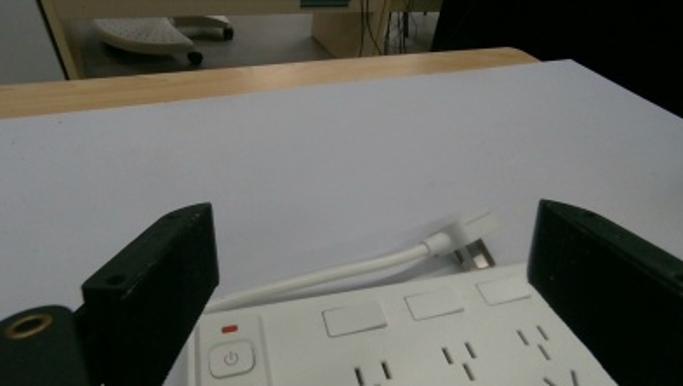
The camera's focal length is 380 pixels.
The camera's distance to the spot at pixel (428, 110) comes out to 0.399 m.
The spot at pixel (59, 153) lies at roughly 0.264 m from the camera.
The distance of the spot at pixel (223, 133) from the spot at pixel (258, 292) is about 0.162 m.
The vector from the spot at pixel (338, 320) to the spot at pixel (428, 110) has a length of 0.280 m.
